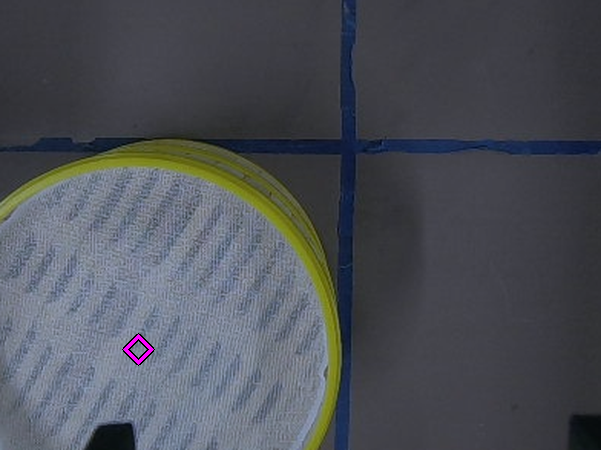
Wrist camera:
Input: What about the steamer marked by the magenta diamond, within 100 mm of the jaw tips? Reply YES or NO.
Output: NO
